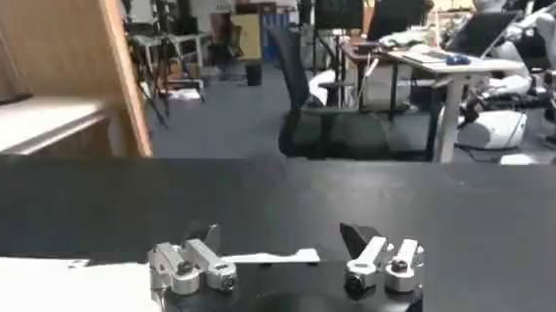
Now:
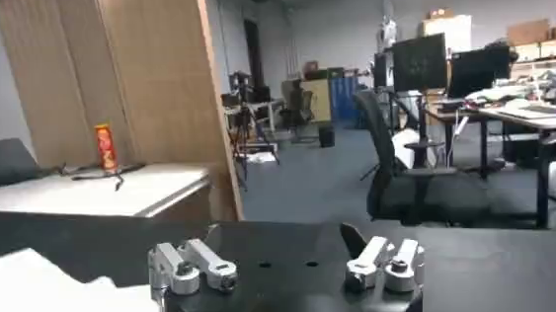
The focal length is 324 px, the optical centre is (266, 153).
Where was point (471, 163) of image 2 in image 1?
[383, 105]
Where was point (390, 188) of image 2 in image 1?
[299, 125]
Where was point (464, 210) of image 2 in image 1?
[363, 147]
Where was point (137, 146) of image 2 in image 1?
[20, 75]
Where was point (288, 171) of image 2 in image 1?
[213, 109]
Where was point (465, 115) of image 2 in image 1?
[376, 57]
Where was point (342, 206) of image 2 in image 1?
[261, 144]
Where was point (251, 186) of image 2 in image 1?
[172, 124]
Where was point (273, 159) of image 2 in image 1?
[197, 96]
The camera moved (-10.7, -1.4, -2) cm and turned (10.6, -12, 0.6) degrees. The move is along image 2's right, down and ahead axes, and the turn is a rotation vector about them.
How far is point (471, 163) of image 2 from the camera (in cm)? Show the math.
Match in image 1: (383, 105)
Lens distortion: small
With the camera's turn undone = (383, 105) rotated by (-10.6, 12, -0.6) degrees = (465, 162)
Shift in x = 465 − 471 = -6 px, too small to triangulate
Depth ≈ 336.5 cm
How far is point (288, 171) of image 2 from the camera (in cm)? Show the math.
Match in image 1: (213, 109)
Lens distortion: small
With the camera's turn undone = (213, 109) rotated by (-10.6, 12, -0.6) degrees = (282, 170)
Shift in x = 282 − 288 = -6 px, too small to triangulate
Depth ≈ 435.6 cm
